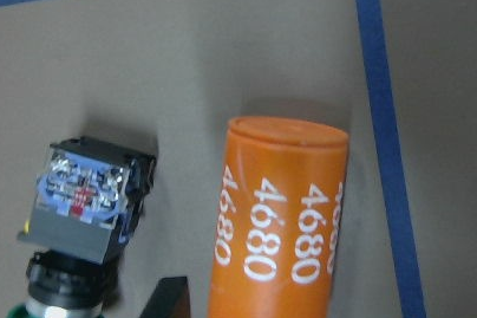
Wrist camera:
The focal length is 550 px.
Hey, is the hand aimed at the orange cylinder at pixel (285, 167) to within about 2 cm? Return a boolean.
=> False
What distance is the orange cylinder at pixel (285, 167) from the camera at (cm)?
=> ~18.4 cm
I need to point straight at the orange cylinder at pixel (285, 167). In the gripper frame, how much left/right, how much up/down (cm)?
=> 2.1 cm left, 2.9 cm up
